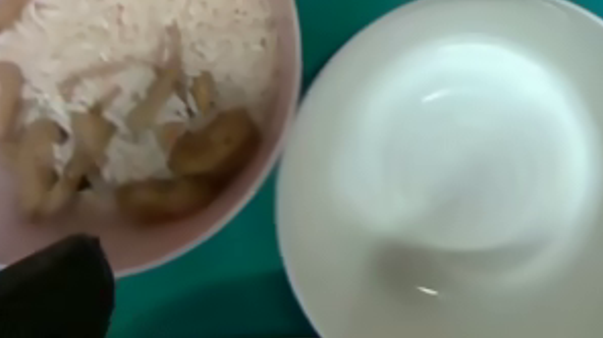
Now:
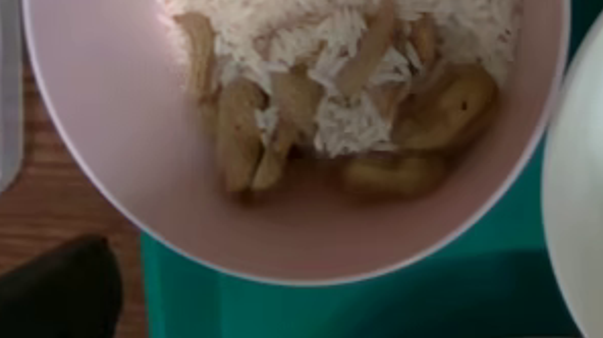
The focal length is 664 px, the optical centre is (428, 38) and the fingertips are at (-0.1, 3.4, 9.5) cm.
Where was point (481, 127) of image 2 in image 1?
[242, 159]
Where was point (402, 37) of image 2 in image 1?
[184, 88]
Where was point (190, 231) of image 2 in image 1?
out of view
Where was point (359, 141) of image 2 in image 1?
[142, 171]
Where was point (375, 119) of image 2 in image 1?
[157, 152]
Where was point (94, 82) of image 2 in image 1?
out of view
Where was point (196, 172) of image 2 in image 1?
out of view
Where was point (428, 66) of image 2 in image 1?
[204, 111]
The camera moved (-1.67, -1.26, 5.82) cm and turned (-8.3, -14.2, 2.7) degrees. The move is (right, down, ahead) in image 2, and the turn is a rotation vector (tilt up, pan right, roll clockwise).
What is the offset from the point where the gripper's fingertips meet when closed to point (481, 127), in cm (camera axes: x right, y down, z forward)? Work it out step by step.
Match in image 1: (242, 159)
Lens distortion: small
Corrected for the turn = (242, 159) rotated by (8.3, 14.2, -2.7) degrees = (416, 63)
Disparity in x = 416 - 481 = -65 px
Pixels from centre = 416 - 428 = -12 px
Depth = (focal length * move right - pixels from centre * move ahead) / disparity = (664 * (-1.67) - (-12) * 5.82) / (-65) = (-1108.88 - (-69.84)) / (-65) = -1039.04 / (-65) = 16.0 cm
Right of the camera = (x - centre x) * depth / focal length = (481 - 428) * 16.0 / 664 = 1.3 cm
Down from the camera = (y - centre y) * depth / focal length = (127 - 38) * 16.0 / 664 = 2.1 cm
From the fingertips = (right, down, depth) - fingertips = (1.3, 2.1, 16.0) - (-0.1, 3.4, 9.5) = (1.4, -1.3, 6.5) cm
Between the fingers? no
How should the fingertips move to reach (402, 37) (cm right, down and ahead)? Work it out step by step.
Match in image 1: (184, 88)
Lens distortion: small
Corrected for the turn = (184, 88) rotated by (8.3, 14.2, -2.7) degrees = (359, -2)
Disparity in x = 359 - 402 = -43 px
Pixels from centre = 359 - 428 = -69 px
Depth = (focal length * move right - pixels from centre * move ahead) / disparity = (664 * (-1.67) - (-69) * 5.82) / (-43) = (-1108.88 - (-401.58)) / (-43) = -707.3 / (-43) = 16.4 cm
Right of the camera = (x - centre x) * depth / focal length = (402 - 428) * 16.4 / 664 = -0.6 cm
Down from the camera = (y - centre y) * depth / focal length = (37 - 38) * 16.4 / 664 = 0.0 cm
From the fingertips = (right, down, depth) - fingertips = (-0.6, 0.0, 16.4) - (-0.1, 3.4, 9.5) = (-0.5, -3.4, 6.9) cm
Between the fingers? no
